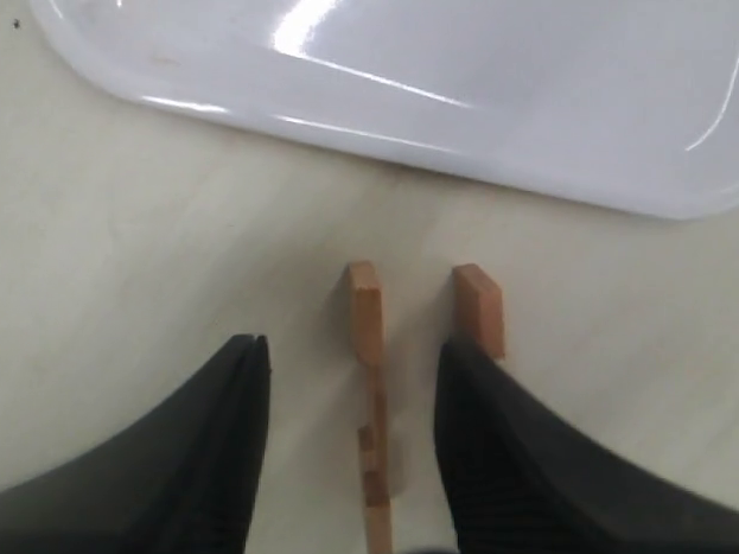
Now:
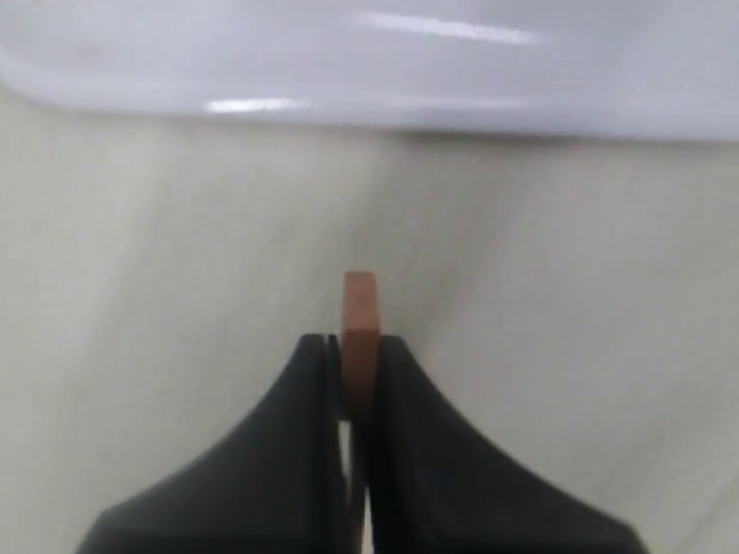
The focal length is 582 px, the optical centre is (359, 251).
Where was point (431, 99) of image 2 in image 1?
[445, 154]
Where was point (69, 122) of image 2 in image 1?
[123, 120]
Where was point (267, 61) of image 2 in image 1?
[317, 100]
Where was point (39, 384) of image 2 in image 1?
[21, 365]
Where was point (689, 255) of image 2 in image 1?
[623, 314]
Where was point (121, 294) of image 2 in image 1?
[131, 285]
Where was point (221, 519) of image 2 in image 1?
on the gripper
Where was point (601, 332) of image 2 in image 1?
[549, 372]
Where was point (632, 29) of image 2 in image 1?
[602, 129]
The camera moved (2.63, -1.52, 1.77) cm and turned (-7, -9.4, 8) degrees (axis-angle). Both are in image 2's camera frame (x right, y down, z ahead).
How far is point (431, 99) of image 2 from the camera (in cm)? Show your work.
In image 1: (445, 154)
Lens distortion: small
Without the rotation = (445, 154) rotated by (7, 9.4, -8) degrees = (529, 55)
Parallax in x = 529 - 431 = 98 px
Pixels from centre = 529 - 359 = 170 px
Depth = (focal length * move right - pixels from centre * move ahead) / parallax = (582 * 2.63 - 170 * 1.77) / 98 = (1530.66 - 300.9) / 98 = 1229.76 / 98 = 12.5 cm
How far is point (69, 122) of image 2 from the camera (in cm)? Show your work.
In image 1: (123, 120)
Lens distortion: small
Without the rotation = (123, 120) rotated by (7, 9.4, -8) degrees = (202, 80)
Parallax in x = 202 - 69 = 133 px
Pixels from centre = 202 - 359 = -157 px
Depth = (focal length * move right - pixels from centre * move ahead) / parallax = (582 * 2.63 - (-157) * 1.77) / 133 = (1530.66 - (-277.89)) / 133 = 1808.55 / 133 = 13.6 cm
